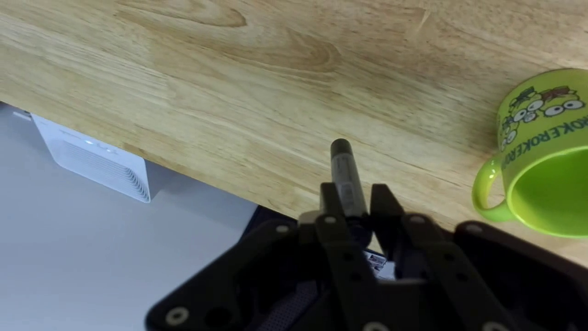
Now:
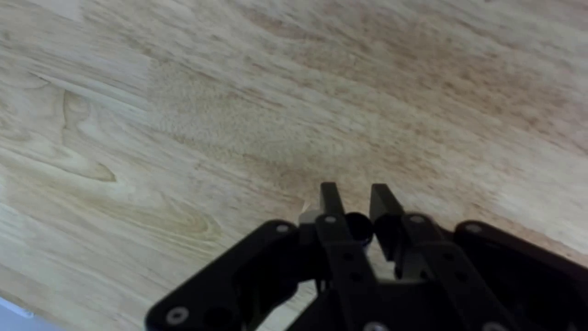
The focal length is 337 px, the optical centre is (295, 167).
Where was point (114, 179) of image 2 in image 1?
[244, 23]
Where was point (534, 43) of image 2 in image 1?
out of view
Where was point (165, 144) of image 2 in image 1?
out of view
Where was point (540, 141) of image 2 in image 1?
out of view
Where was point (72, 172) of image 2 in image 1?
[207, 22]
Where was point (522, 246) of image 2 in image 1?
on the gripper
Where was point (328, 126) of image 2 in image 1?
out of view
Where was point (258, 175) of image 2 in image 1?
out of view
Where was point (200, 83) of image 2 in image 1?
out of view
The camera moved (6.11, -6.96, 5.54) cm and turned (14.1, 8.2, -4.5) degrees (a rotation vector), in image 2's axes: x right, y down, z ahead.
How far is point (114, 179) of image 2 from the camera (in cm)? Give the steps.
In image 1: (244, 23)
Lens distortion: small
Corrected for the turn = (244, 23) rotated by (-14.1, -8.2, 4.5) degrees = (207, 106)
Disparity in x = 207 - 114 = 93 px
Pixels from centre = 207 - 295 = -88 px
Depth = (focal length * move right - pixels from centre * move ahead) / disparity = (337 * 6.11 - (-88) * 5.54) / 93 = (2059.07 - (-487.52)) / 93 = 2546.59 / 93 = 27.4 cm
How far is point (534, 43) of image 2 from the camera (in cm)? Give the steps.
In image 1: out of view, so can't triangulate
Depth by eye ≈ 16.4 cm
